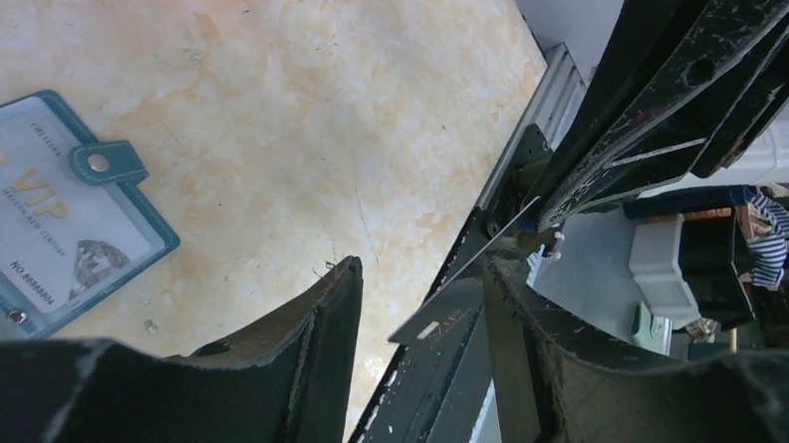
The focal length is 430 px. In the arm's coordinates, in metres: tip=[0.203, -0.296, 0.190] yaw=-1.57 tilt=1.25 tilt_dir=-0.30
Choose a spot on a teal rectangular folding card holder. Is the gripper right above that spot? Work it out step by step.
Teal rectangular folding card holder: at (81, 232)
Where the gripper would land: (236, 296)
Gap right in the picture ≈ -0.088 m
Gap up in the picture ≈ 0.026 m
Picture right, in the arm's axes = (cos(yaw), sin(yaw)) = (cos(-1.57), sin(-1.57)) = (0.001, -1.000)
Picture up, in the arm's axes = (-sin(yaw), cos(yaw)) = (1.000, 0.001)
Move = gap right × picture right + gap up × picture up = -0.088 × (0.001, -1.000) + 0.026 × (1.000, 0.001) = (0.026, 0.088) m
New position = tip + move = (0.203, -0.296) + (0.026, 0.088) = (0.229, -0.208) m
Length of the move = √(0.026² + 0.088²) = 0.092 m
Lined up (within 0.02 m)? 0.092 ≥ 0.02, so no
